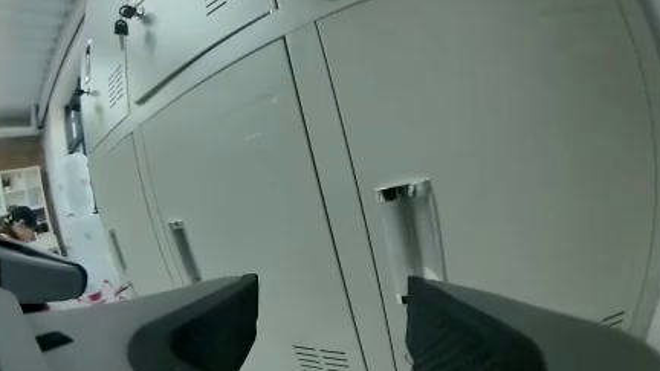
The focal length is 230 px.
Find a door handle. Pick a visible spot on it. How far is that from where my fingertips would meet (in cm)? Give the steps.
Where the fingertips would meet: pixel (314, 271), depth ~ 10.7 cm
Door handle: pixel (408, 206), depth ~ 17.0 cm
Ahead = object depth - fingertip depth = 17.0 - 10.7 = 6.3 cm
Right of the fingertips ~ 6.8 cm
Down from the fingertips ~ -2.0 cm
Total distance = sqrt(ahead**2 + right**2 + down**2) = sqrt(6.3**2 + 6.8**2 + (-2.0)**2) = 9.5 cm
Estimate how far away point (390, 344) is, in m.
0.187
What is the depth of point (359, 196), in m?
0.184
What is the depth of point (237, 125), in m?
0.217
